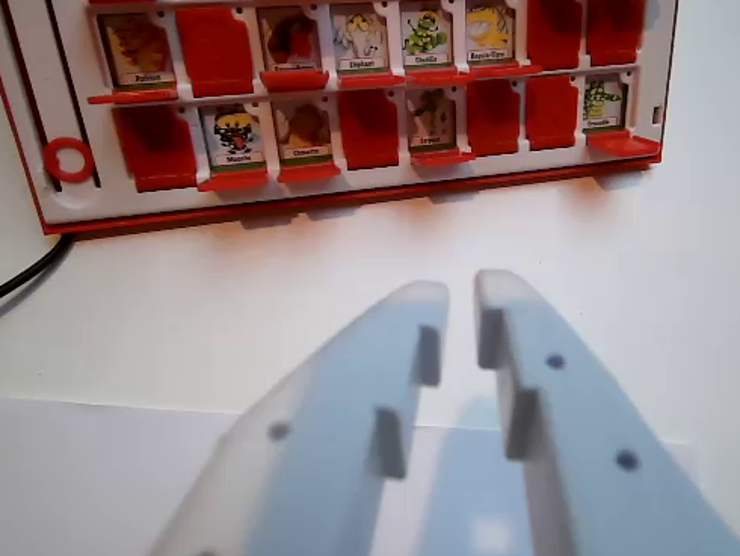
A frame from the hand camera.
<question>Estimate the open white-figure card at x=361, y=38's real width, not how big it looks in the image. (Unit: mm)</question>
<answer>about 24 millimetres</answer>
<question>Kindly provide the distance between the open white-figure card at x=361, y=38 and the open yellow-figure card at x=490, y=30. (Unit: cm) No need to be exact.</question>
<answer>about 6 centimetres</answer>
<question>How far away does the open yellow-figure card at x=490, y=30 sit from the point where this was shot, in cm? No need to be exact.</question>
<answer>about 25 centimetres</answer>
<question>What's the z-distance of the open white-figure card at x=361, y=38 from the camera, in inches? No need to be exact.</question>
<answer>about 10 inches</answer>
